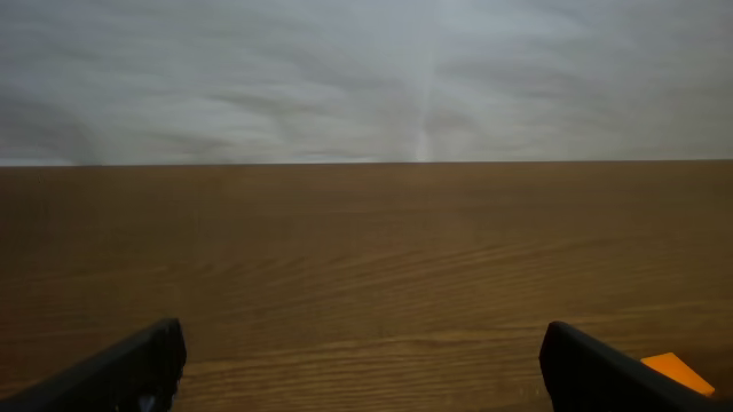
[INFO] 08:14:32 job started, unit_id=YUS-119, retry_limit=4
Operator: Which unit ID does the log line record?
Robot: The log line records the unit ID YUS-119.
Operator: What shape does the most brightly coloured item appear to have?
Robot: The part that shows looks like a slanted four-sided shape.
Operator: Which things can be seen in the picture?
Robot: Wooden surface, pale backdrop, two dark gripper fingers, orange item
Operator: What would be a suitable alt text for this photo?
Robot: Two dark gripper fingers reach over a brown wooden surface in front of a pale backdrop, with a bright orange item partly visible at the lower right.
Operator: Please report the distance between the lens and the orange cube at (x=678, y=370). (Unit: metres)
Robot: Approx. 0.308m
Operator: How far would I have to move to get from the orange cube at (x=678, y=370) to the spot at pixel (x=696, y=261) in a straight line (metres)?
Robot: Approx. 0.235m
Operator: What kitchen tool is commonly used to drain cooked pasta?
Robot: A colander
